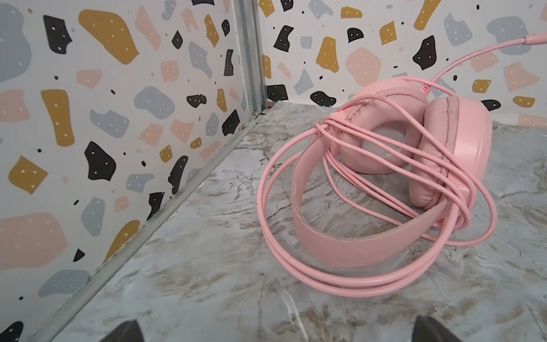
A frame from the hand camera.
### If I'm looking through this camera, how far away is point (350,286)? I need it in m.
Roughly 0.211 m.

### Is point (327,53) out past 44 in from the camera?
No.

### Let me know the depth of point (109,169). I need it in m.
Roughly 0.314 m.

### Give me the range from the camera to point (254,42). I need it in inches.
Roughly 19.4 in.

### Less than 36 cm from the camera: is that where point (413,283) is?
Yes.

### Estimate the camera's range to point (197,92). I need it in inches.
Roughly 16.8 in.

